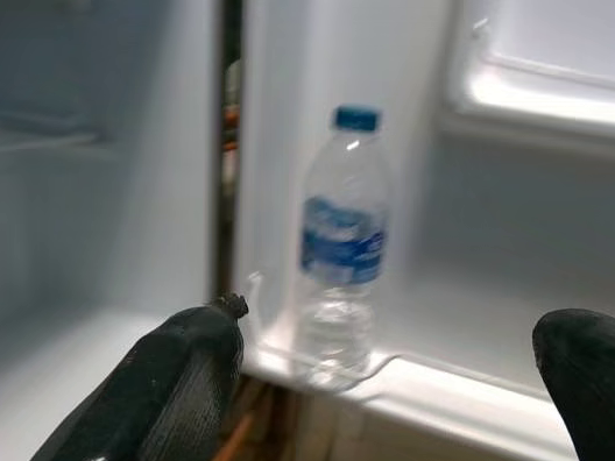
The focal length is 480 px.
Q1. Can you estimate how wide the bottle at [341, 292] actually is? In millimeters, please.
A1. about 64 millimeters

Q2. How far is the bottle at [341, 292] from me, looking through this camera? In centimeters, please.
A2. about 37.0 centimeters

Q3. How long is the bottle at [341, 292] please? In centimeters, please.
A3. about 22.3 centimeters

